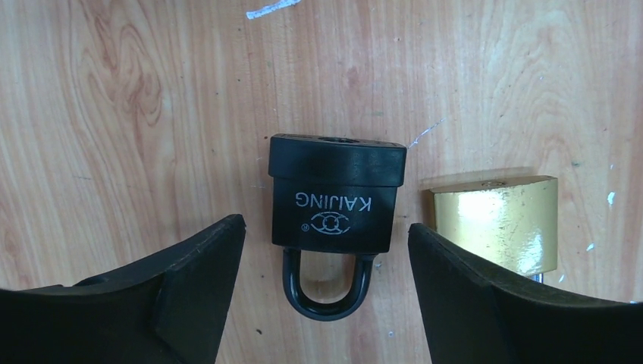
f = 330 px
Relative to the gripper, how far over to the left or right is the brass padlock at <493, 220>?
Right by 7.5 centimeters
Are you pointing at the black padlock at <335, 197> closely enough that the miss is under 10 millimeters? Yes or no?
No
